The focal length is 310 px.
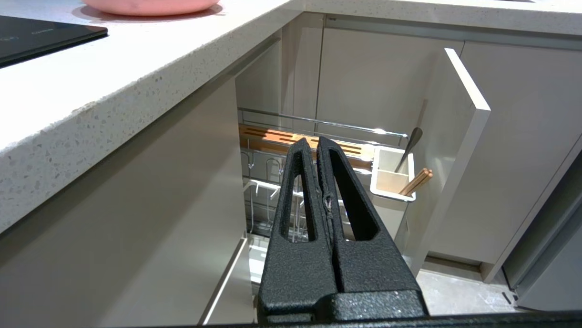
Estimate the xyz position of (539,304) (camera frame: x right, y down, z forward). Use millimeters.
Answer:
(758, 429, 928)

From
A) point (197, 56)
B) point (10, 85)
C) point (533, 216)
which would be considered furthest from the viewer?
point (533, 216)

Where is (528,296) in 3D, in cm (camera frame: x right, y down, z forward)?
(71.6, 40.0, 91.8)

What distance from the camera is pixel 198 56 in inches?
11.49

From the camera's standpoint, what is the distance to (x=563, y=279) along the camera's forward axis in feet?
2.765

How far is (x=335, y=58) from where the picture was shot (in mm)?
736

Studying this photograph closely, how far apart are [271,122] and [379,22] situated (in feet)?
1.117

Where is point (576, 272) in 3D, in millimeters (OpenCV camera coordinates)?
(763, 291, 815)

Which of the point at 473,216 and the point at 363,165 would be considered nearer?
the point at 363,165

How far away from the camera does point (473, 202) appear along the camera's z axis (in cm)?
86.3

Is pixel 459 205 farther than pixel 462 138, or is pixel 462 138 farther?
pixel 459 205

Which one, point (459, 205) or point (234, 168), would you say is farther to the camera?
point (459, 205)

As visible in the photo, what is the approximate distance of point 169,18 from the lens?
14.84 inches

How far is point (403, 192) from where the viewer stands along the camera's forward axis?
571 millimetres

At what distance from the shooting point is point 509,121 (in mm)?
710

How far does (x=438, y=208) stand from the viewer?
1.623ft

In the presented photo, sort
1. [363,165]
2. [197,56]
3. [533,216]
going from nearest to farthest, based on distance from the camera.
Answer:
[197,56] → [363,165] → [533,216]

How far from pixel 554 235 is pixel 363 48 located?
0.721m

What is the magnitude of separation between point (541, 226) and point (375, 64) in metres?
0.684

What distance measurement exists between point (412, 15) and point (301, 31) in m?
0.240

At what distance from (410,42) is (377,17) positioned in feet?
0.295

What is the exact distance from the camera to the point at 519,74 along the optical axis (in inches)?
25.54

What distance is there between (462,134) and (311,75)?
1.406ft
